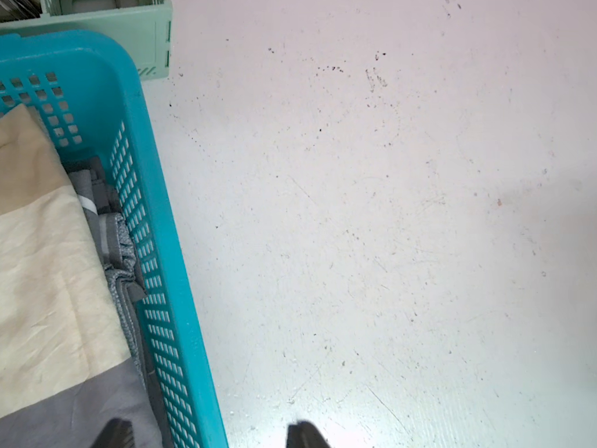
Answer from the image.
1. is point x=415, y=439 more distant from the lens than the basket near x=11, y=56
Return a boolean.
True
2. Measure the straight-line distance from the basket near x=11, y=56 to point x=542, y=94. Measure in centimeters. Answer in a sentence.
The Euclidean distance from the basket near x=11, y=56 to point x=542, y=94 measures 49.5 cm.
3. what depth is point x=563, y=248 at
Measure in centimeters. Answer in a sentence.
Measured from the camera, point x=563, y=248 is 45.5 cm away.
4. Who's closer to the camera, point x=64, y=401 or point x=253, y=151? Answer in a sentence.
From the camera's viewpoint, the closer of point x=64, y=401 and point x=253, y=151 is point x=64, y=401.
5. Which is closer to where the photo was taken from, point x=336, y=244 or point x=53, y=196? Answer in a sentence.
For point x=336, y=244 versus point x=53, y=196, closer to the camera is point x=53, y=196.
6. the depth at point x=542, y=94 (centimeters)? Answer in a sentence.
Point x=542, y=94 appears at a camera distance of 47.4 cm.
